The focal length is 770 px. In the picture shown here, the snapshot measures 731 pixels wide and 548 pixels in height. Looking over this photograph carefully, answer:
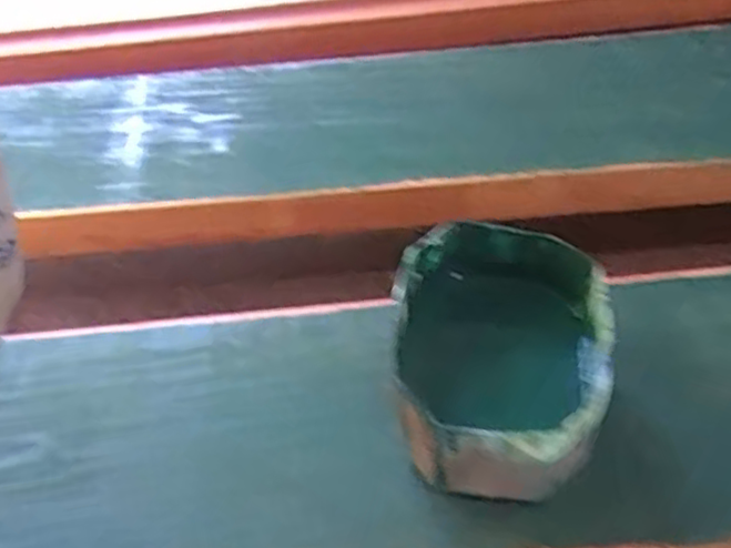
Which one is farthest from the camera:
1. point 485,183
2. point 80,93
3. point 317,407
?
point 80,93

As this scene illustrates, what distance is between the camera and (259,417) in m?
0.58

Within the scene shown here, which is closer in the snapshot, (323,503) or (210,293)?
(323,503)

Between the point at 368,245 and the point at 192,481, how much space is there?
39.8cm

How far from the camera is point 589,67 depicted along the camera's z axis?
0.91 meters

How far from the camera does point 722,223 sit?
2.889ft

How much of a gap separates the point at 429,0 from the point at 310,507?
75.0 cm

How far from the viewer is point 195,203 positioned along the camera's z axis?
2.455 feet

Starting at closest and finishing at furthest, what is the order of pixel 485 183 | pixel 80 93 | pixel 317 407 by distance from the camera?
pixel 317 407 < pixel 485 183 < pixel 80 93

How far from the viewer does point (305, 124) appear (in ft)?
2.75

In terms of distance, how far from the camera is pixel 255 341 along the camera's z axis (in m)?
0.63

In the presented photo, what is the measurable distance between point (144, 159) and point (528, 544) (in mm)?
529

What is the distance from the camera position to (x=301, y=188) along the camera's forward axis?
0.77 m

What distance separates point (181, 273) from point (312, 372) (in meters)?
0.32

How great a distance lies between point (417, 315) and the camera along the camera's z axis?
64.4 cm

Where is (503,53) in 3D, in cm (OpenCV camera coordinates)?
(16.5, -26.5, 94.7)

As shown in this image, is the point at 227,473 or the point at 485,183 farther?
the point at 485,183

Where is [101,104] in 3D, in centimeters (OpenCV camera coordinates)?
(-29.2, -18.7, 84.2)

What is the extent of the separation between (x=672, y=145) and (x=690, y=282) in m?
0.30

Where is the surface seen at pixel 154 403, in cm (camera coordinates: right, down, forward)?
(-16.7, 10.2, 59.7)

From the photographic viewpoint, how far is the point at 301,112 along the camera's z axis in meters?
0.85

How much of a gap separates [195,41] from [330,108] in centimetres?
31.4

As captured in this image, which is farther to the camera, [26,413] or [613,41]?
[613,41]
